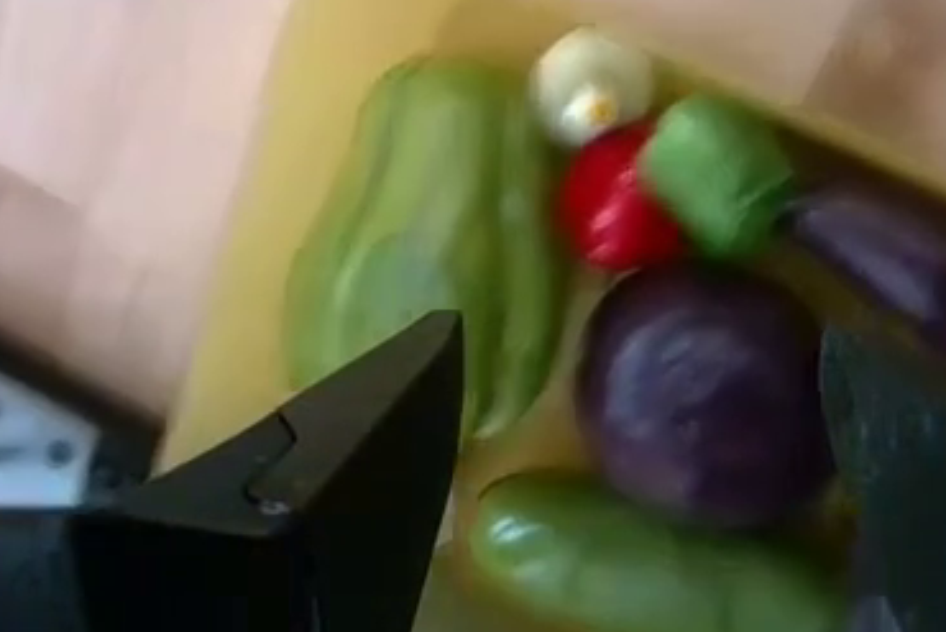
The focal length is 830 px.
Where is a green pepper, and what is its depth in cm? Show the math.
Location: (420, 236)
Edges: (323, 204), (565, 276)
Span in the image = √((565 - 323)² + (276 - 204)²) = 252 px
Actual span ≈ 6.0 cm
Distance = focal length × actual span / span in the image = 830 × 6.0 / 252 = 19.8 cm
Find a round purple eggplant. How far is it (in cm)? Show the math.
Location: (701, 387)
Edges: (688, 262), (711, 524)
Span in the image = √((711 - 688)² + (524 - 262)²) = 263 px
Actual span ≈ 5.8 cm
Distance = focal length × actual span / span in the image = 830 × 5.8 / 263 = 18.3 cm
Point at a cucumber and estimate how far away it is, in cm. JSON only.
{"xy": [637, 569], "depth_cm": 20.3}
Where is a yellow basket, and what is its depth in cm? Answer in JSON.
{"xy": [292, 121], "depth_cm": 24.6}
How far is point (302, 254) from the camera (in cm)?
19.9
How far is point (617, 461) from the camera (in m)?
0.189
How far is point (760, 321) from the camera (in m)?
0.178
